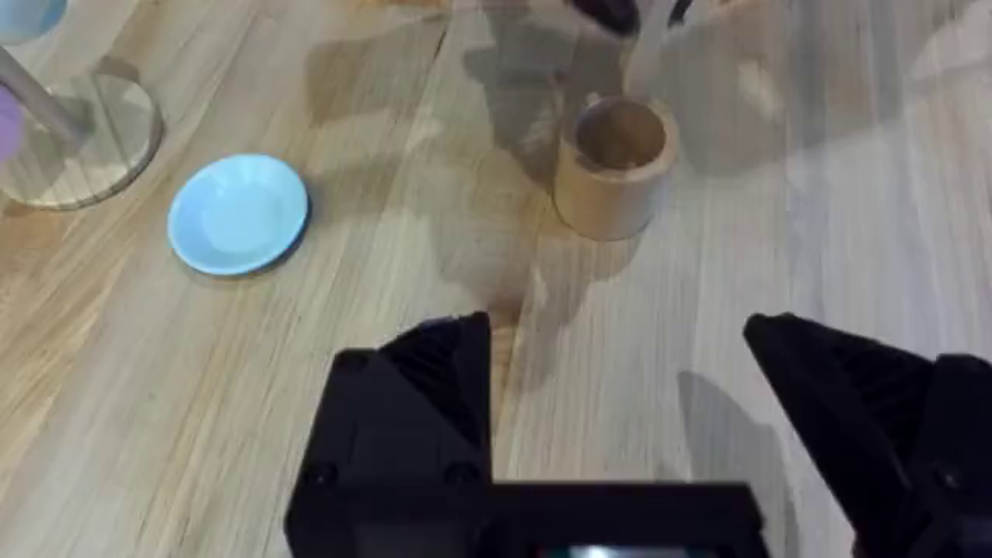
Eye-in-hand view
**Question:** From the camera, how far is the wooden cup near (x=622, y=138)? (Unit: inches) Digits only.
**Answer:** 12

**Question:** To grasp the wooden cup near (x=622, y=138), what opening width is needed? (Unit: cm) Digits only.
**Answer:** 5

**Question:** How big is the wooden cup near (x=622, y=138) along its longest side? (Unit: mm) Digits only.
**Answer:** 74

